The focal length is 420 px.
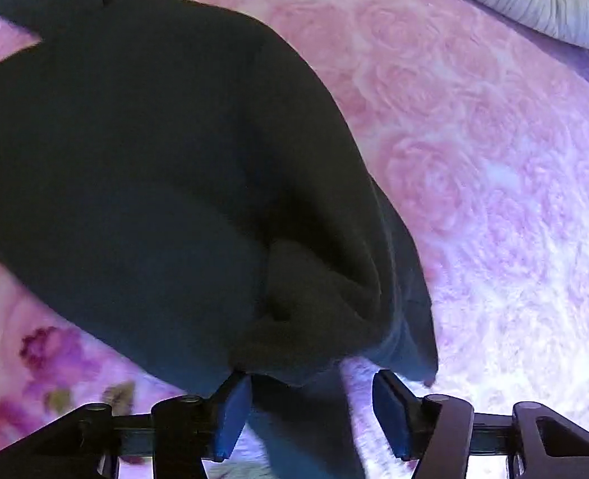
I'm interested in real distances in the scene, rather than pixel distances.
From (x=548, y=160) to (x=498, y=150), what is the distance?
3.39 inches

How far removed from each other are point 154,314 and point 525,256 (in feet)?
1.08

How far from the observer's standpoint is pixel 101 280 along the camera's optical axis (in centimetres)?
27.1

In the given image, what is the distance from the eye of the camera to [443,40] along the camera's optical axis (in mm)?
478

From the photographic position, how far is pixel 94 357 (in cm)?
25.9

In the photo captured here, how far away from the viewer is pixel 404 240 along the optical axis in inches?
13.35

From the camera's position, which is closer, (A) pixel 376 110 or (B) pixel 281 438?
(B) pixel 281 438

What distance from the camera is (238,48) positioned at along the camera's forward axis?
362 mm

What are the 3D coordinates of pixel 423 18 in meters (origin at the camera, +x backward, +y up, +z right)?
(-0.491, 0.305, 0.169)

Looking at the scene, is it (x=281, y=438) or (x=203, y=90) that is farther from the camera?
(x=203, y=90)

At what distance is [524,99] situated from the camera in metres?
0.47

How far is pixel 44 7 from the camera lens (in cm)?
36.8

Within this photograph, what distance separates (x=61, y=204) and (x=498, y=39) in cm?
61.3

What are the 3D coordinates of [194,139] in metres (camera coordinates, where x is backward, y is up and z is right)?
(-0.328, 0.082, -0.082)

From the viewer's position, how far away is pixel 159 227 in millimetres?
299

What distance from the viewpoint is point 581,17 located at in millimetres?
535

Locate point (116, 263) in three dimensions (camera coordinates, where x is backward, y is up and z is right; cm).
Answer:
(-28.1, -1.5, -12.8)

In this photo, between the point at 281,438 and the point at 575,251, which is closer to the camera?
the point at 281,438

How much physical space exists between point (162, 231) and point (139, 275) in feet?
0.12

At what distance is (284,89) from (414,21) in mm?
273

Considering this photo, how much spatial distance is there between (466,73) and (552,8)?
1.064ft
